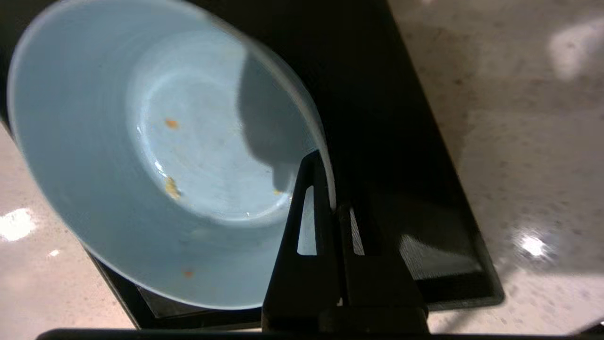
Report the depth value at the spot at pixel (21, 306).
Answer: 388 millimeters or so.
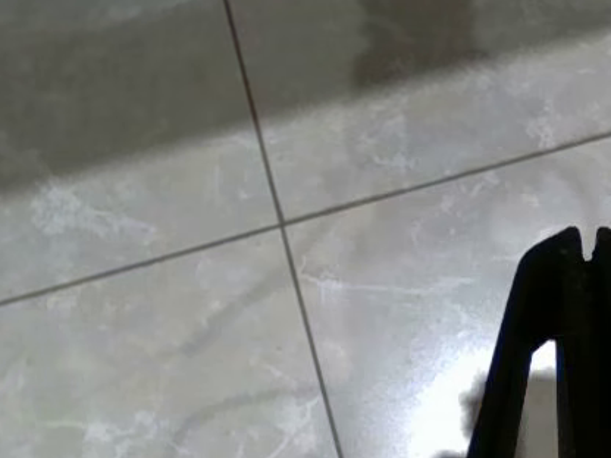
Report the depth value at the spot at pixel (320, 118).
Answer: 709 millimeters or so.
